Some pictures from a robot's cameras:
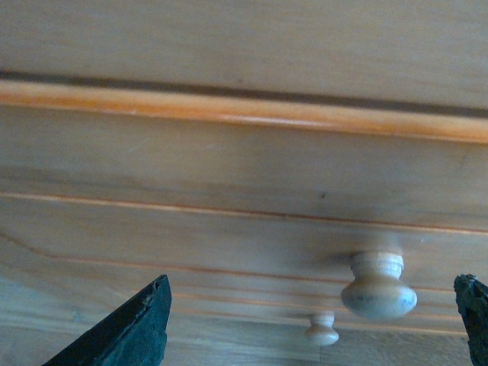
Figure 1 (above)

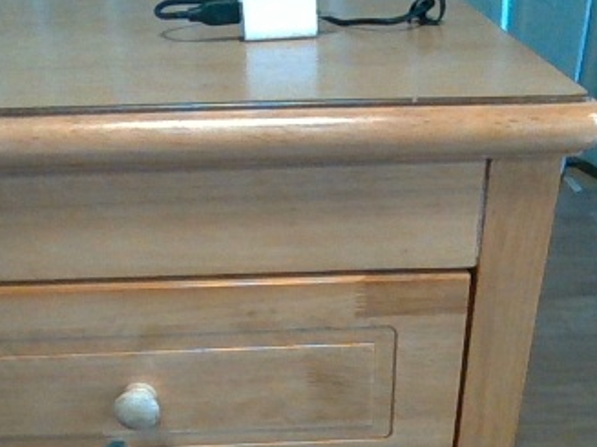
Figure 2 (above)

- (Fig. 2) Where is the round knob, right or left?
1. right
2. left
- 2
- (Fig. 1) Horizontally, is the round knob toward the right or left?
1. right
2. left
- 1
